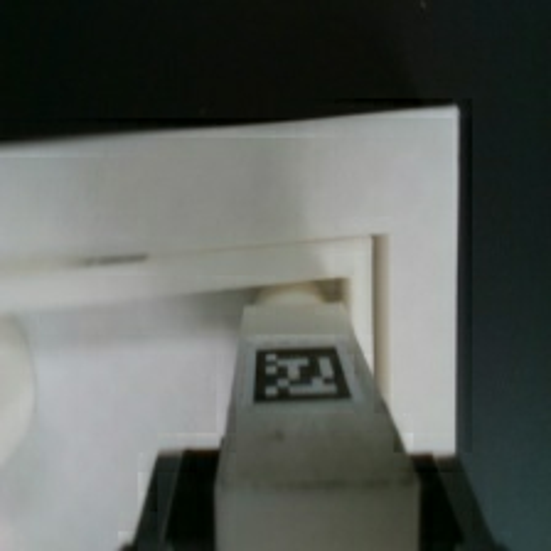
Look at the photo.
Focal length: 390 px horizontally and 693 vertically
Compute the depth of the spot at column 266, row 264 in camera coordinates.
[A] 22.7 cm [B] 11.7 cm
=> B
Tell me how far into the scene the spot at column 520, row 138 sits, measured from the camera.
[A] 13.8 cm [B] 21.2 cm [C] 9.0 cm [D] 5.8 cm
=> A
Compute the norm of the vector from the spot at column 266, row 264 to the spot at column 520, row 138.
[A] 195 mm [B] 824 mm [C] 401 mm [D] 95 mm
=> D
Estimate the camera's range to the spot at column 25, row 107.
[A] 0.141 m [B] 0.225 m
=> A
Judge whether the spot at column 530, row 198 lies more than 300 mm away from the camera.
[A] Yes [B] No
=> B
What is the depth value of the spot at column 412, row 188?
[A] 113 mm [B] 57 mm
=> A
